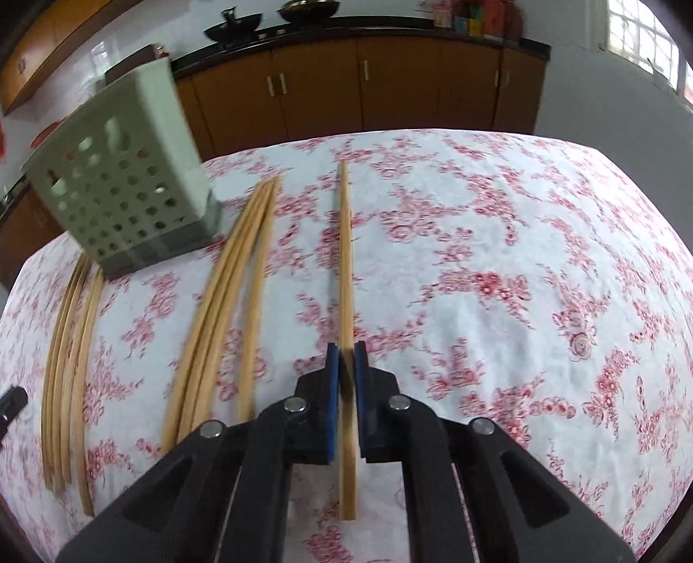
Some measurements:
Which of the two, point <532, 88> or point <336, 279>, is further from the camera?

point <532, 88>

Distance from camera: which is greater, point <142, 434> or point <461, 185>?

point <461, 185>

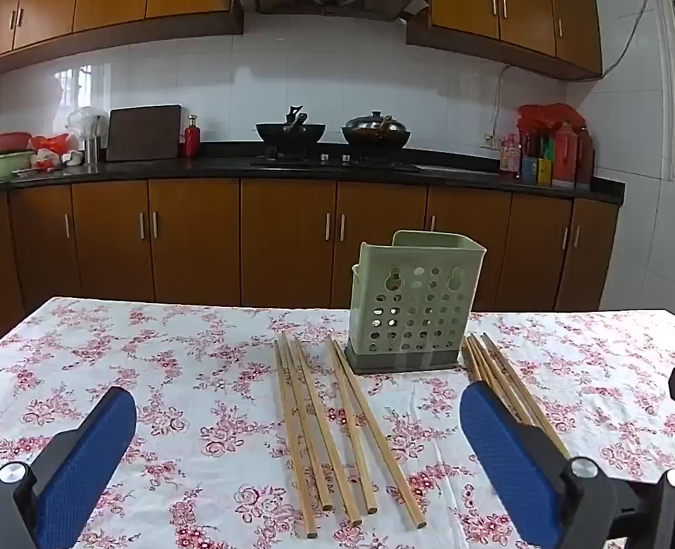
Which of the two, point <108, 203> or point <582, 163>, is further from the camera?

point <582, 163>

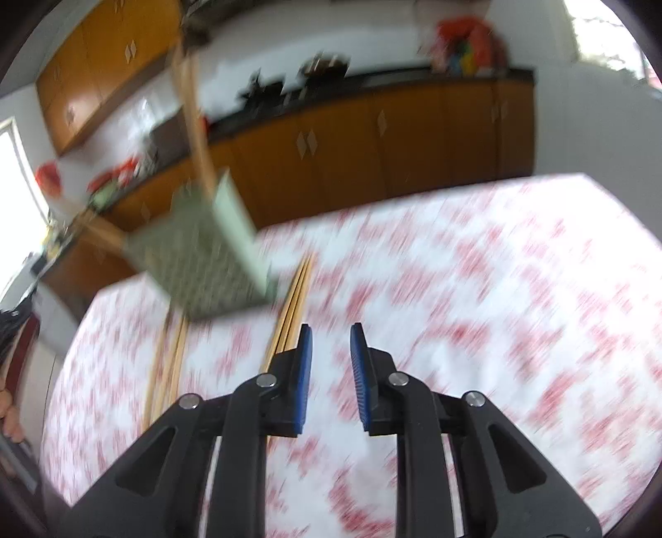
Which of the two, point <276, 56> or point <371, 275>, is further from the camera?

point <276, 56>

